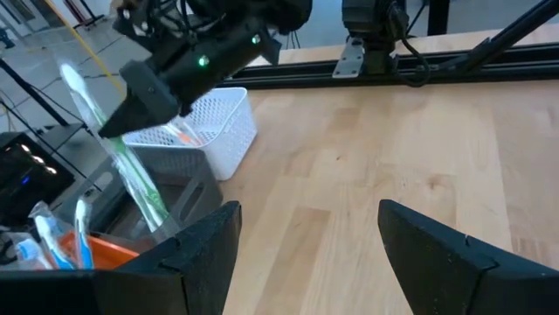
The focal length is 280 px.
In terms of distance to the camera, between the point at (351,300) and the point at (517,45) the larger belongs to the point at (517,45).
The point at (401,112) appears at a camera distance of 45.5 cm.
Depth-wise, of the point at (196,178) and the point at (154,64), the nearer is the point at (154,64).
From the viewpoint of this photo, the point at (320,153) is 44.0 cm away.
The image puts the point at (319,163) at a depth of 42.7 cm.
The actual distance between the point at (320,153) and the point at (351,300) is close to 21.8 cm.
